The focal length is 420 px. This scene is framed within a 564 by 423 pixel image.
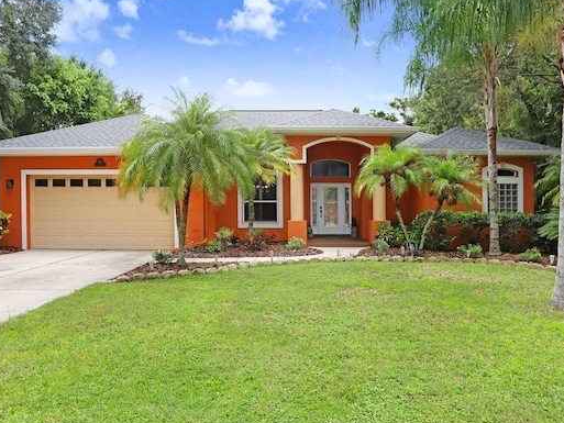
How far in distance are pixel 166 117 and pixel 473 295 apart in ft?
22.9

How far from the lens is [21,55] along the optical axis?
15.8m

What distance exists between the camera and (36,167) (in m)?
13.8

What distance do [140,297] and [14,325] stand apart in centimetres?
181

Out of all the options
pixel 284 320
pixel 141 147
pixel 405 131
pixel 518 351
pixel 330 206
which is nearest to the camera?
pixel 518 351

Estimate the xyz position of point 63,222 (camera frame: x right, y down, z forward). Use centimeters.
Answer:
(-719, 36, 1396)

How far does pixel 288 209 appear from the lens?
582 inches

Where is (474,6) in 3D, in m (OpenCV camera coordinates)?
(2.97, -3.17, 6.37)

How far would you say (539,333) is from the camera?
16.6 feet

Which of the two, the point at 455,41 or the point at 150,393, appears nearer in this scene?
the point at 150,393

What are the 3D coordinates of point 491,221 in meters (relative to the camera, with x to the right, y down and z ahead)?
(5.72, 0.27, 11.31)

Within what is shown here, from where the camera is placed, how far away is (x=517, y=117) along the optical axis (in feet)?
58.4

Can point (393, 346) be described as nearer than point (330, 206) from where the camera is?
Yes

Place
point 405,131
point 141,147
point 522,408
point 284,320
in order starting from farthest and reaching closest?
1. point 405,131
2. point 141,147
3. point 284,320
4. point 522,408

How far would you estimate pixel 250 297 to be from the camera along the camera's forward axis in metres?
6.85

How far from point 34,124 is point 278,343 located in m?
19.4

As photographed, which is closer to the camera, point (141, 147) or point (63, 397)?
point (63, 397)

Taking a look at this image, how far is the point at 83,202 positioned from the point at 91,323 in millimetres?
9330

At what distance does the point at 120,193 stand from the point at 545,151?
1305 centimetres

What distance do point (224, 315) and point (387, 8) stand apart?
5.22 meters

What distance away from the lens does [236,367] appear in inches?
166

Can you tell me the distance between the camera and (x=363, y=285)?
7.54 metres

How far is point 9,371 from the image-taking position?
13.8 feet
